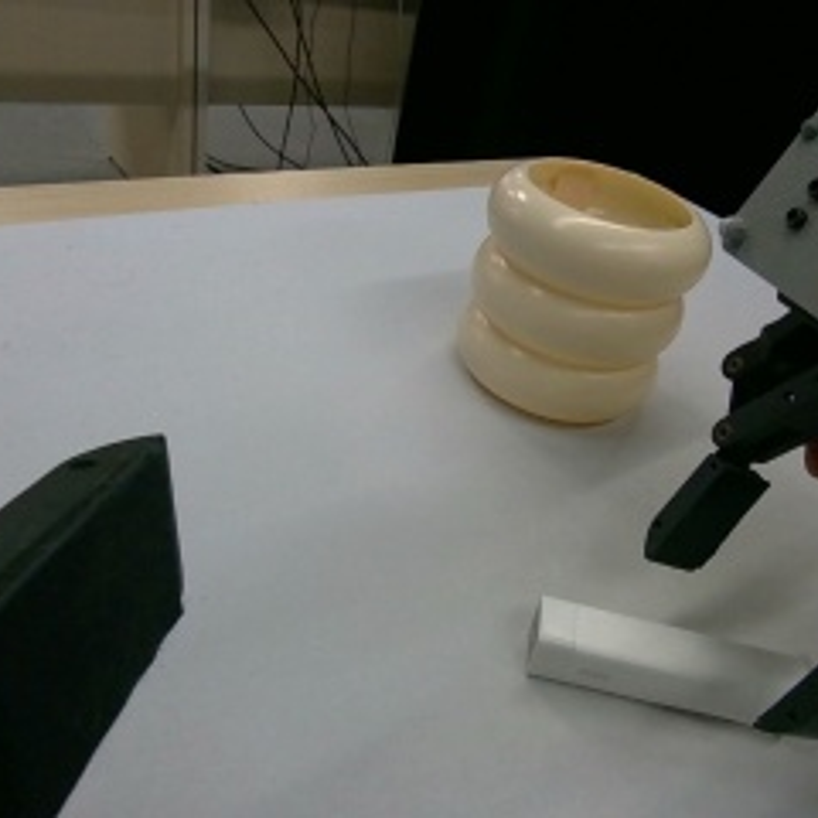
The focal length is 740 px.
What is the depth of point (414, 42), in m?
1.659
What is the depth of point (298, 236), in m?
0.464
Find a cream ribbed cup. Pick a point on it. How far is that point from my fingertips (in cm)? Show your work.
Where the fingertips would meet: pixel (516, 458), depth ~ 11.4 cm
Cream ribbed cup: pixel (591, 260), depth ~ 30.1 cm
Forward = object depth - fingertip depth = 30.1 - 11.4 = 18.7 cm
Right of the fingertips ~ 4.6 cm
Down from the fingertips ~ -6.8 cm
Total distance = sqrt(forward**2 + right**2 + down**2) = sqrt(18.7**2 + 4.6**2 + (-6.8)**2) = 20.4 cm
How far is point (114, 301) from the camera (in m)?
0.364
